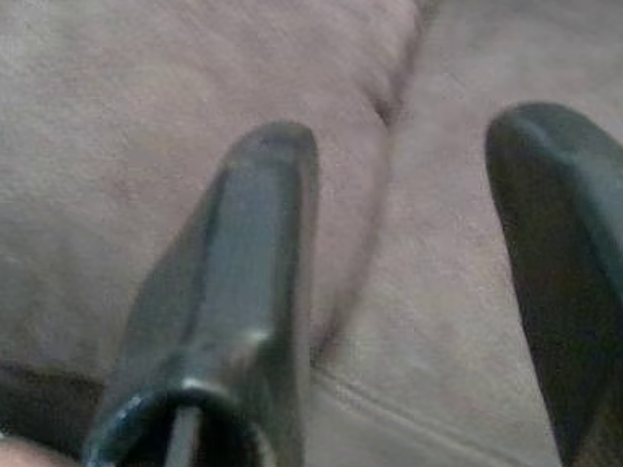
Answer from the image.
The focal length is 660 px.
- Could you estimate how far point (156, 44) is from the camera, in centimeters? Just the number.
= 20
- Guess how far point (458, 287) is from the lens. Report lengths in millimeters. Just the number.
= 259
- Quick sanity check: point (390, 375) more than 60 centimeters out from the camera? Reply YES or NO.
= NO
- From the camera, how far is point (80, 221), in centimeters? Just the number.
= 18
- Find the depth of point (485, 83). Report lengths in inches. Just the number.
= 12
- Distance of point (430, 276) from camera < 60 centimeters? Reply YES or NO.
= YES
